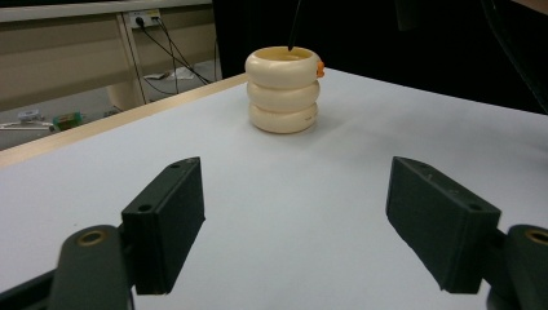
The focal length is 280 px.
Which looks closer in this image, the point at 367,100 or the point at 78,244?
the point at 78,244

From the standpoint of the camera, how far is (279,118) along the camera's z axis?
0.362m

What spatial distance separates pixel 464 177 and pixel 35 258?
41.2 cm

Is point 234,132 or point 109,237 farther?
point 234,132

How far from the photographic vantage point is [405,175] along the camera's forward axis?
0.095 m

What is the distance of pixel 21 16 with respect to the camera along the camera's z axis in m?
1.141

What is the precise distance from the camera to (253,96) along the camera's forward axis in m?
0.361

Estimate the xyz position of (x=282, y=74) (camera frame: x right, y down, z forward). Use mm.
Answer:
(12, -94, 329)

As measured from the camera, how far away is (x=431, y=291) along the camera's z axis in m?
0.197

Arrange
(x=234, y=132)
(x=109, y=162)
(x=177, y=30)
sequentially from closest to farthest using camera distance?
(x=109, y=162), (x=234, y=132), (x=177, y=30)

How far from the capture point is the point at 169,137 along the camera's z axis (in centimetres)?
37.9

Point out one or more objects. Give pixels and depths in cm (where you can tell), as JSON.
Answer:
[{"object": "brush", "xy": [295, 26]}, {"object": "holder", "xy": [282, 91], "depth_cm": 34.3}]

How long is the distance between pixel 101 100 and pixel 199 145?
203.6 cm

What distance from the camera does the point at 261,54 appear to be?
0.376 m

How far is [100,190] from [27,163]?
120 mm

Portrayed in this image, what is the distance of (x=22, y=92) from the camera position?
1288mm

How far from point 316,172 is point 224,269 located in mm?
148

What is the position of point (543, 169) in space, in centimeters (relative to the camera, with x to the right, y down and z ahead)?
(31.1, 1.8, 31.9)
